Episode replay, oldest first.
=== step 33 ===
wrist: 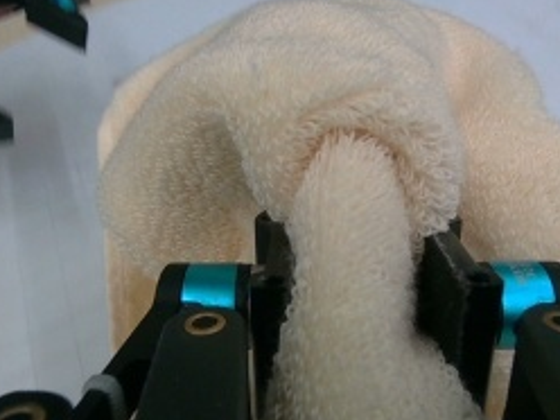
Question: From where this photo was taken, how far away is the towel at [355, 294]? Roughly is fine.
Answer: 3in

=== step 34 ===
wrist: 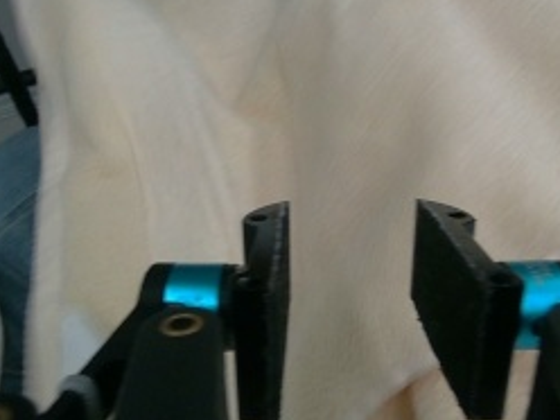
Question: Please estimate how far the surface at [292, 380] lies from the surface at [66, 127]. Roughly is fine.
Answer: 8in

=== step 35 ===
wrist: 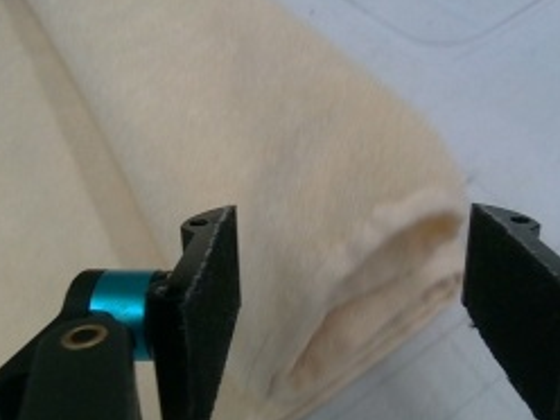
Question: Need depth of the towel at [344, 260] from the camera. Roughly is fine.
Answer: 5in

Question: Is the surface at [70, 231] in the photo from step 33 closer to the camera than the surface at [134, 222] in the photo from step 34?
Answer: No

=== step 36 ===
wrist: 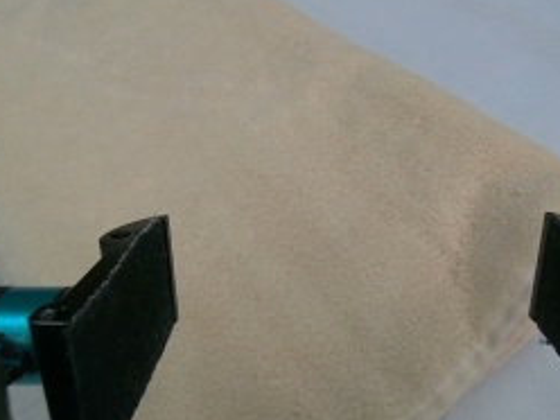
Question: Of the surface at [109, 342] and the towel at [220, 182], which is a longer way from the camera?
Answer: The towel at [220, 182]

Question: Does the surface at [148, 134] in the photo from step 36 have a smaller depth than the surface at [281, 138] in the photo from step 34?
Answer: Yes

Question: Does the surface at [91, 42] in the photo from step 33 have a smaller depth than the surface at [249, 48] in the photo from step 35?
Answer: No

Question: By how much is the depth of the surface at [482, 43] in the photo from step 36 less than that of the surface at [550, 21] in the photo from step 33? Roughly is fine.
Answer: 3in

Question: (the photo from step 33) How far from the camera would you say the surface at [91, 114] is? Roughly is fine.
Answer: 15in

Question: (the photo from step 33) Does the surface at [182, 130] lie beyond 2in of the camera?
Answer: Yes

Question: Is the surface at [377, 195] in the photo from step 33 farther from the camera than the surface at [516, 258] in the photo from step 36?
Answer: No

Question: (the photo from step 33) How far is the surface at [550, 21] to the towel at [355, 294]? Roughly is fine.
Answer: 15in

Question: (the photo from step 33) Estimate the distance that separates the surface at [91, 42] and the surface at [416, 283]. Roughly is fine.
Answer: 17in

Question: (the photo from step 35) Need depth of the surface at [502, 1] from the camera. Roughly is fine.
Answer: 9in

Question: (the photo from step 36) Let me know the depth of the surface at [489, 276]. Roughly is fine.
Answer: 6in

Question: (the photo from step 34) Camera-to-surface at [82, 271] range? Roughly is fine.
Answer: 9in

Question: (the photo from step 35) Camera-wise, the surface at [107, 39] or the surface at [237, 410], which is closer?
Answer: The surface at [237, 410]

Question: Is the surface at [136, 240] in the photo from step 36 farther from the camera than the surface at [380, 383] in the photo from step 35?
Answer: No

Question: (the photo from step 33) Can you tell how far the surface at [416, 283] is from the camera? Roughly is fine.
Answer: 4in

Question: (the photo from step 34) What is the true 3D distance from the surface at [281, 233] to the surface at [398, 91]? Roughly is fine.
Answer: 6in

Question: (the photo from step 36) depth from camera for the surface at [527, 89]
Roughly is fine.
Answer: 10in

